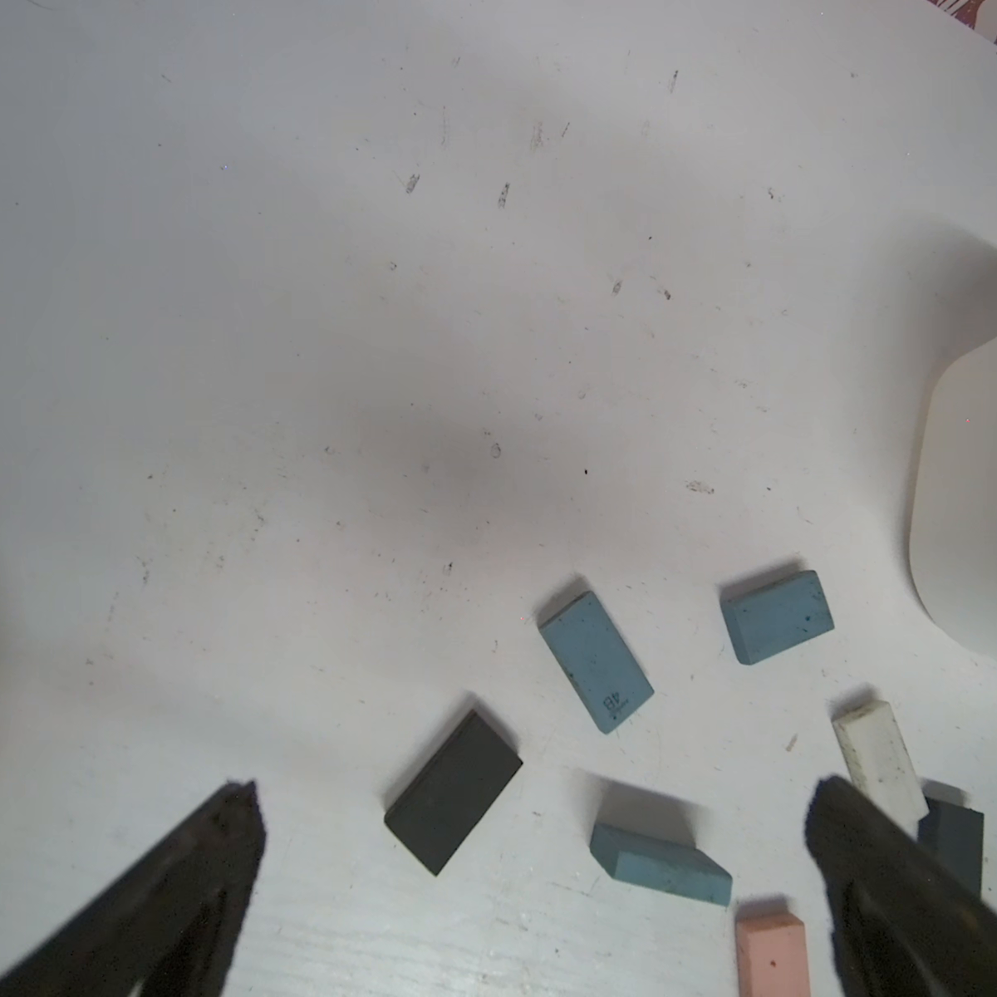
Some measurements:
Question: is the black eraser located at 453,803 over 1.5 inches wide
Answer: No.

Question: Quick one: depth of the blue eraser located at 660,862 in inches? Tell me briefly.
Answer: Depth: 7.6 inches.

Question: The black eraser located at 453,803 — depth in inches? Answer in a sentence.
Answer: It's about 7.6 inches away.

